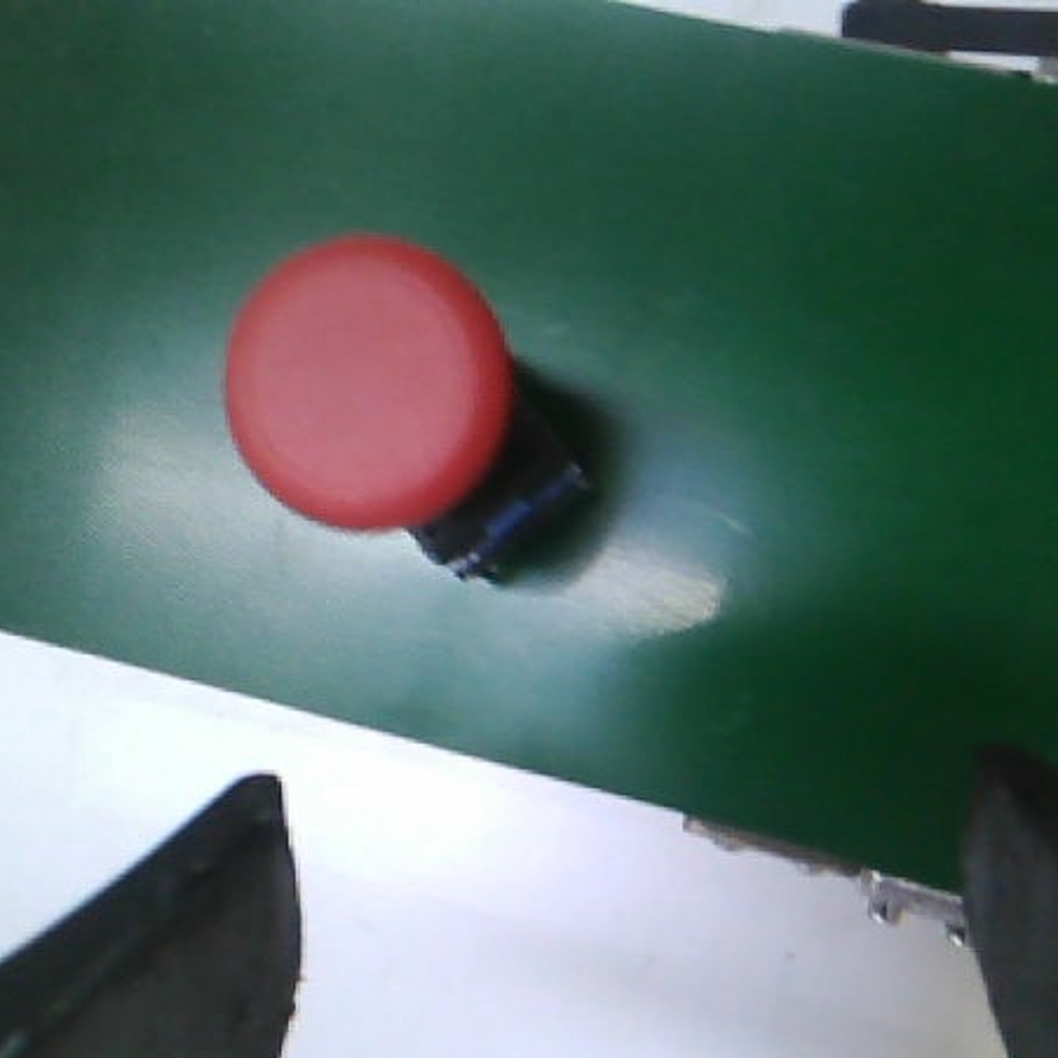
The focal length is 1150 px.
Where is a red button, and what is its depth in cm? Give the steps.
Position in the image: (369, 369)
Edge pixels: (369, 235), (369, 529)
Size in pixels = 529 − 235 = 294 px
Physical size ≈ 3.8 cm
Distance from the camera = focal length × physical size / size in pixels = 1150 × 3.8 / 294 = 14.9 cm
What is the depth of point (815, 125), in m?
0.226
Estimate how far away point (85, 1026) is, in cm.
7.4
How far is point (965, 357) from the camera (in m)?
0.220
